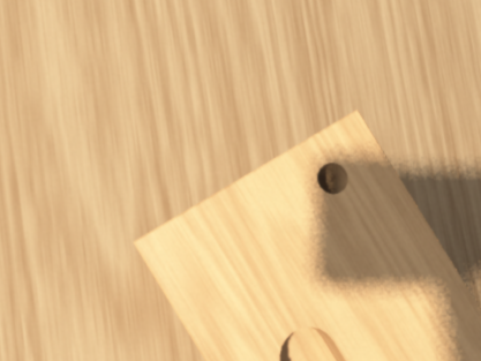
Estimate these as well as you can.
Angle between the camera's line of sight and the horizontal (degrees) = 77°
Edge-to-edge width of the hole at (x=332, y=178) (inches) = 0.4 in
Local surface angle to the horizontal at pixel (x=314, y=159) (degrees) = 0°
